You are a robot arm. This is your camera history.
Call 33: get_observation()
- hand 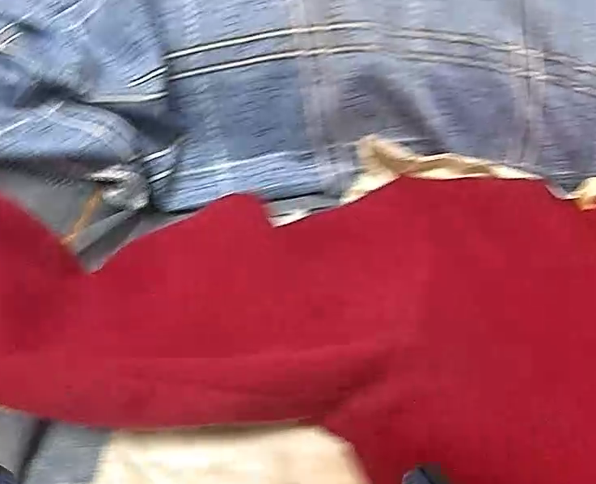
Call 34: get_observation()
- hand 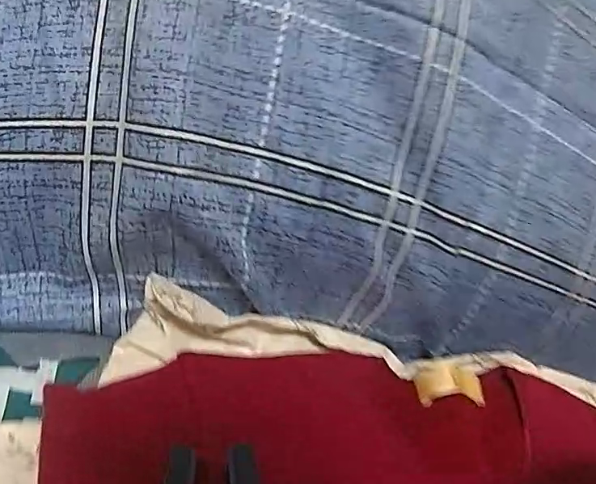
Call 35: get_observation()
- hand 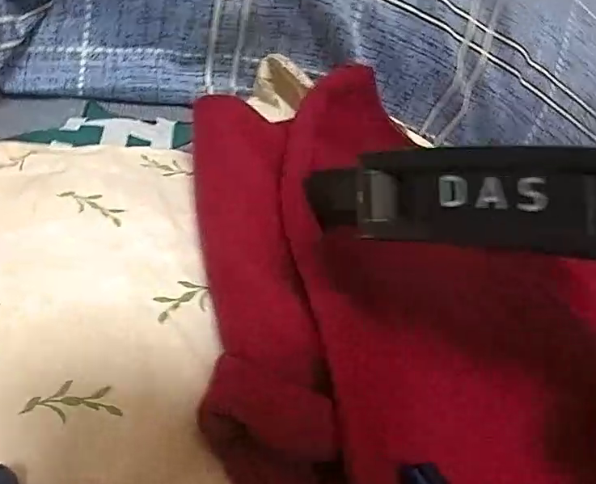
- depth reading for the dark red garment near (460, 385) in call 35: 11.8 cm
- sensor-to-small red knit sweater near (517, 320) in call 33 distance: 20.1 cm
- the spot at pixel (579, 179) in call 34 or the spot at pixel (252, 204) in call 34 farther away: the spot at pixel (579, 179) in call 34
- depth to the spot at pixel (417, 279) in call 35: 14.5 cm
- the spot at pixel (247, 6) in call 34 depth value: 20.7 cm
